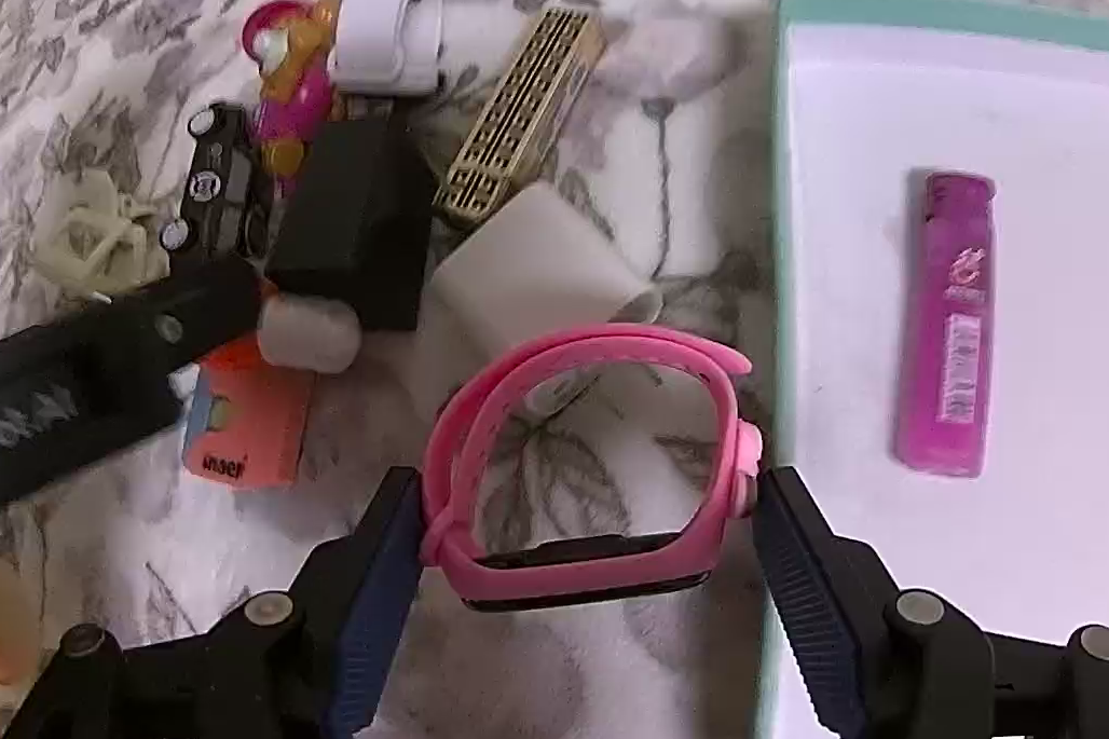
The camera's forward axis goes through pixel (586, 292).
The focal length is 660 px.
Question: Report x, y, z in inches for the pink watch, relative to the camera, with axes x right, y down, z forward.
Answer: (-0.1, 1.7, 4.1)

